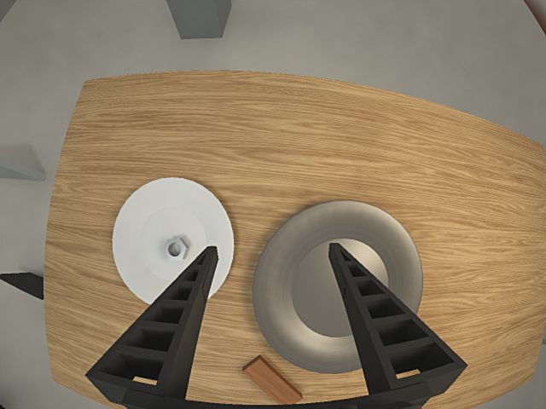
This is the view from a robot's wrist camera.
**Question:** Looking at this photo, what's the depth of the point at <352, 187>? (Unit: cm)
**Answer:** Roughly 39.5 centimetres

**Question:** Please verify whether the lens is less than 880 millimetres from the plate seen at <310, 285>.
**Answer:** Yes

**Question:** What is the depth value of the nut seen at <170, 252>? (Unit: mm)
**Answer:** Roughly 358 millimetres

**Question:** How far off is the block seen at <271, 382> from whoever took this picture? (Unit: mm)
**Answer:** Roughly 327 millimetres

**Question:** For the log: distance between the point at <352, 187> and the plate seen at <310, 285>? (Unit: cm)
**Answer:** Roughly 16.5 centimetres

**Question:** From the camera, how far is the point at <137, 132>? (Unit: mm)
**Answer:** Roughly 403 millimetres

